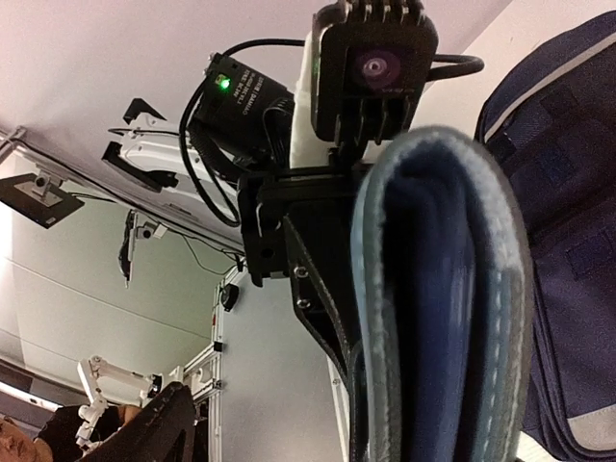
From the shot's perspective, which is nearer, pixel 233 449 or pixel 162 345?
pixel 233 449

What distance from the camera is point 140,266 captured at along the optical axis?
1541mm

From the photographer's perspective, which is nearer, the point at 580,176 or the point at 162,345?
the point at 580,176

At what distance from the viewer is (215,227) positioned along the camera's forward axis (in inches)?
34.07

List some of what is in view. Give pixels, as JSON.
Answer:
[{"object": "pouch", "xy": [443, 308]}]

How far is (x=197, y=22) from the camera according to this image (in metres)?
0.51

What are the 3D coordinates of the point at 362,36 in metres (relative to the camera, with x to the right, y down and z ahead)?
(0.017, -0.055, 0.081)

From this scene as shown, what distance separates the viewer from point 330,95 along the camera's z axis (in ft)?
0.33

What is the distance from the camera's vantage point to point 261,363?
2.282ft

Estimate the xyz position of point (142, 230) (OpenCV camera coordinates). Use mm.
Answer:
(-471, -4, 913)

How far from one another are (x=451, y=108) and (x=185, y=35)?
51.6 cm

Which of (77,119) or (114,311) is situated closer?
(77,119)

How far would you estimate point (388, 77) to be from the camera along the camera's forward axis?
0.10 meters

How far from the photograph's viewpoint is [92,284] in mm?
1575

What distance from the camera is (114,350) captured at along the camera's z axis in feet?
6.42

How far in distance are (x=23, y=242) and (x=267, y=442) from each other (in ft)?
5.47

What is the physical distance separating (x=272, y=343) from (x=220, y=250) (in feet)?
1.06

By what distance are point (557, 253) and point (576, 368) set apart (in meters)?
0.09
